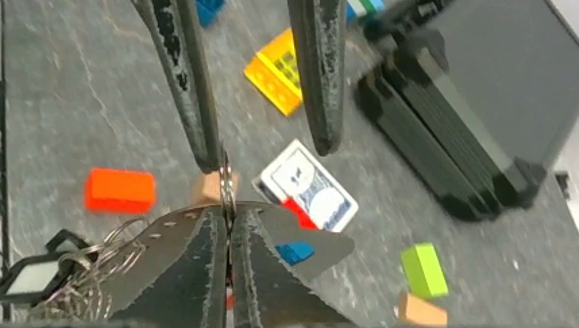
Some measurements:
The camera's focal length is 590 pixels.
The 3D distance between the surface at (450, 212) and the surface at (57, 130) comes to 17 inches.
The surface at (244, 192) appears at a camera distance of 21 inches.
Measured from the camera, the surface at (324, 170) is 23 inches away.
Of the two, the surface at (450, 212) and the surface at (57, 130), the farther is the surface at (450, 212).
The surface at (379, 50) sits 29 inches from the camera.
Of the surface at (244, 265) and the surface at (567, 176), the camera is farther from the surface at (567, 176).
